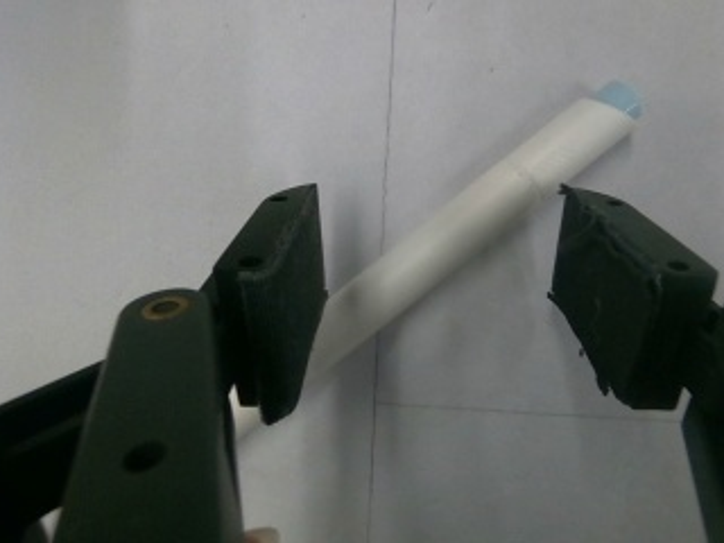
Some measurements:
1. From where this photo was taken, how far away is the white pen near <460, 220>?
10.5 cm
2. Judging by depth only, is the spot at pixel <331, 485> nearer to the viewer than the spot at pixel <168, 347>? Answer yes or no.
No
3. How far from the camera would you say the spot at pixel <200, 21> is?
11.9 cm
4. Depth to the spot at pixel <505, 111>, please.
11.0 cm
5. how far is it the spot at pixel <168, 347> to the white pen near <460, 220>
6.4 cm
